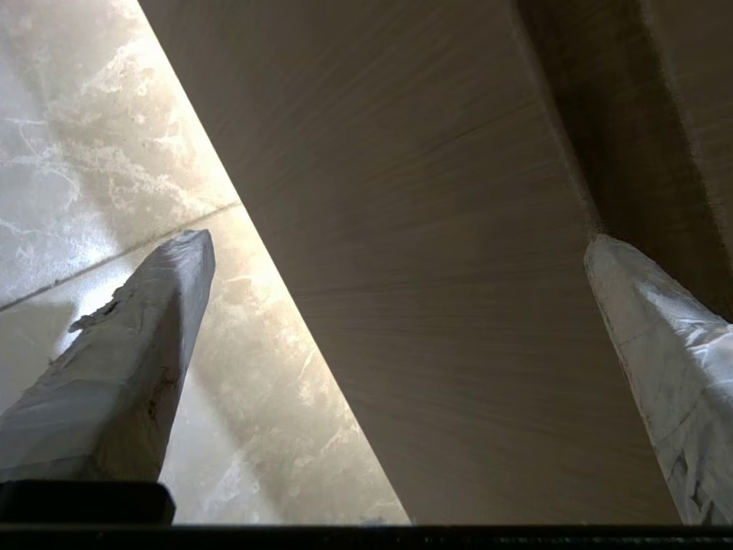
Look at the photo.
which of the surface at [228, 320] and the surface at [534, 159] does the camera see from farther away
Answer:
Looks like the surface at [228, 320].
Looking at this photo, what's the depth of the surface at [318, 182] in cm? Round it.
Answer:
About 27 cm from the camera.
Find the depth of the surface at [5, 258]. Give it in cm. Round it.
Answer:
About 46 cm.
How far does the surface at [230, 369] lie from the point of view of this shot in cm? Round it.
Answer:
Maybe 56 cm.
